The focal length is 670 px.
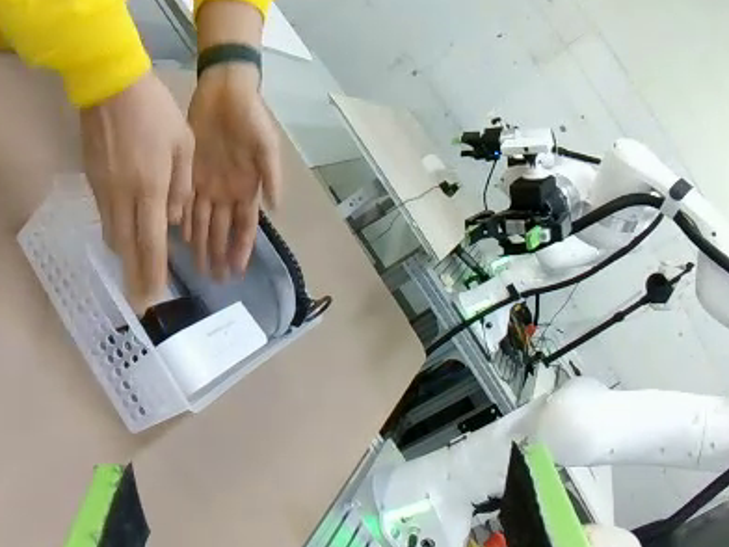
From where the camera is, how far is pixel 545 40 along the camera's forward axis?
3250mm

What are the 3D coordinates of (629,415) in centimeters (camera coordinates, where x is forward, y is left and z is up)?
(85.8, -36.4, -19.1)

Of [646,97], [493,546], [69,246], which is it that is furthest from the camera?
[646,97]

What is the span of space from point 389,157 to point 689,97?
75.33 inches

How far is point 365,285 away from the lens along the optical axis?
1.098 metres

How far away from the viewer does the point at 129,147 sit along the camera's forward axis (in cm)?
44.1

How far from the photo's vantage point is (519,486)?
0.440ft

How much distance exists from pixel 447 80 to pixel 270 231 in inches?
117.89

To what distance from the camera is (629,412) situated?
0.862 meters

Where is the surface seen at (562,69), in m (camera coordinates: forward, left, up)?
(3.254, -1.035, 1.027)

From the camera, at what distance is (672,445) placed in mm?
839

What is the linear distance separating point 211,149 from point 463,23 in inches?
121.70

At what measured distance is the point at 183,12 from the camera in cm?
117.5

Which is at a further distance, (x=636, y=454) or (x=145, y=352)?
(x=636, y=454)

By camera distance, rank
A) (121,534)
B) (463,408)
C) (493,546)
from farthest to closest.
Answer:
(463,408) → (493,546) → (121,534)

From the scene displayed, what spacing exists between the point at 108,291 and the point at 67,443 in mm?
119

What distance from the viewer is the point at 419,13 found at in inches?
134.28

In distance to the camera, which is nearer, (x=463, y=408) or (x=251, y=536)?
(x=251, y=536)

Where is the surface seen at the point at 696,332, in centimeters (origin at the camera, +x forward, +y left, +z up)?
(326.1, -176.1, -30.7)

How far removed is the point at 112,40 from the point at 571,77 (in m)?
3.193

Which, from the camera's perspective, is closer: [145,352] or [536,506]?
[536,506]

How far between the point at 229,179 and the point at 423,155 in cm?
197.0

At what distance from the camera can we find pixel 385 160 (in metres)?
2.051
